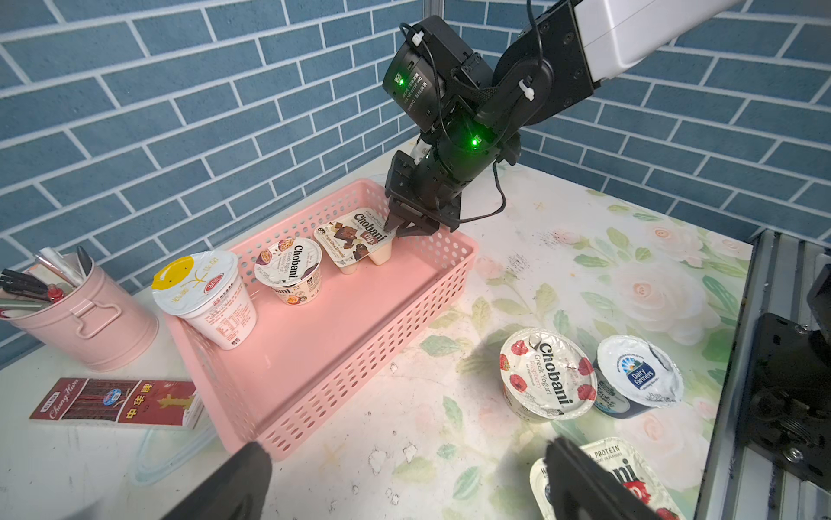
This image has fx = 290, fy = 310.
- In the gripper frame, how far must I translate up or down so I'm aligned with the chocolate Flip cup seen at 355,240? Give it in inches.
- 2.6 inches down
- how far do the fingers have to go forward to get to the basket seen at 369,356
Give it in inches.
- approximately 7.4 inches
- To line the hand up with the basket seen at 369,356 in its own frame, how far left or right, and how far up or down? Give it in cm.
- 4.1 centimetres left, 13.0 centimetres down
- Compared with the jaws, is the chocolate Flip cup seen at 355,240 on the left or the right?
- left
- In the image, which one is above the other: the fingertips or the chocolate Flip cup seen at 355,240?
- the chocolate Flip cup seen at 355,240
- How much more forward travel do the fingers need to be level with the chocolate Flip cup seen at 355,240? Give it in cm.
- approximately 35.8 centimetres
